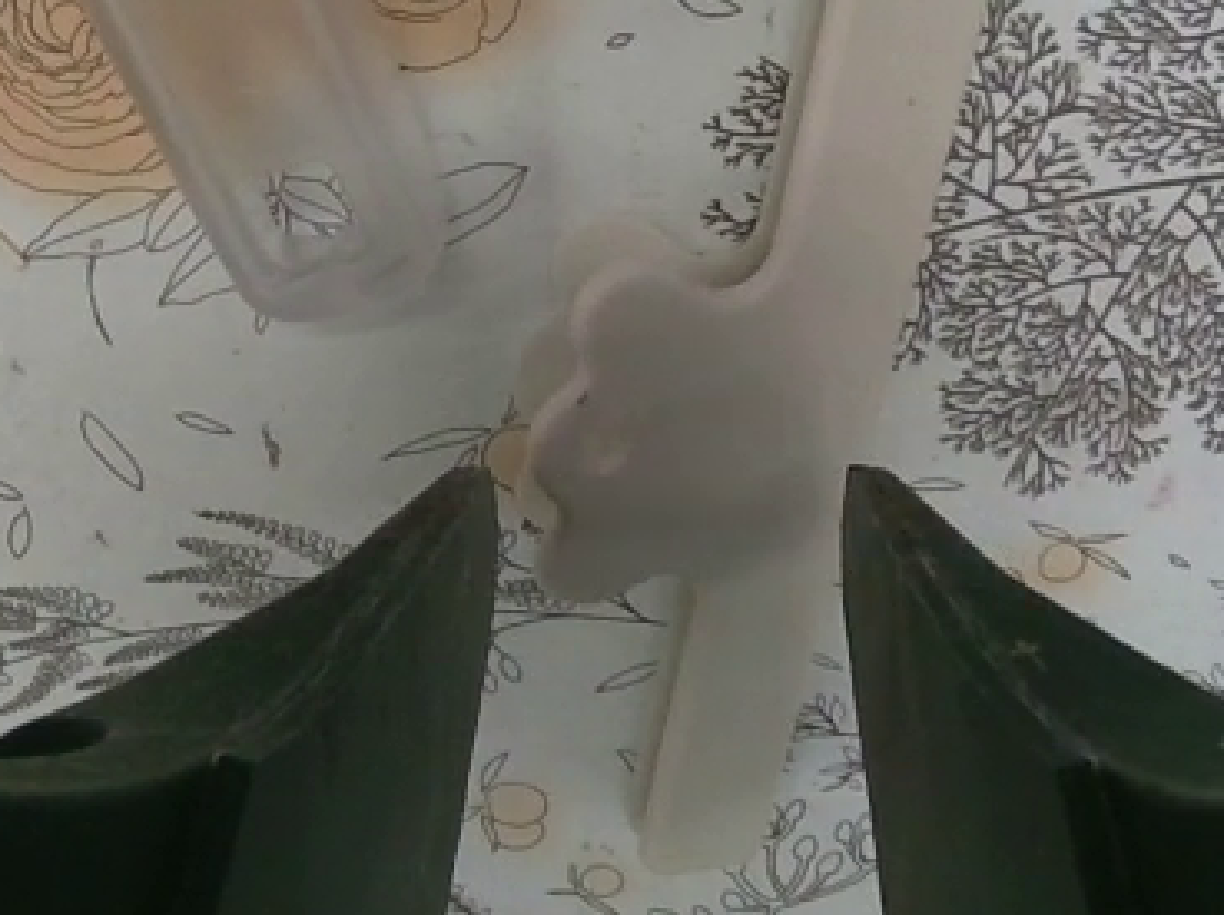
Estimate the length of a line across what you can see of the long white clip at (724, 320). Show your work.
True span ≈ 4.4 cm
Opposite edges: (561, 276), (891, 366)
Span in pixels = √((891 - 561)² + (366 - 276)²) = 342 px
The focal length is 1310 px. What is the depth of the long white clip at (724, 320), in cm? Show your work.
Distance = focal length × true span / span in pixels = 1310 × 4.4 / 342 = 16.9 cm
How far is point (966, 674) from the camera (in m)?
0.088
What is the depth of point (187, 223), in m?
0.163
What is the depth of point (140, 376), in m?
0.170
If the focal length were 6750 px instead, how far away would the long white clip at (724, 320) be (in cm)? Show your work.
Distance = focal length × true span / span in pixels = 6750 × 4.4 / 342 = 86.8 cm
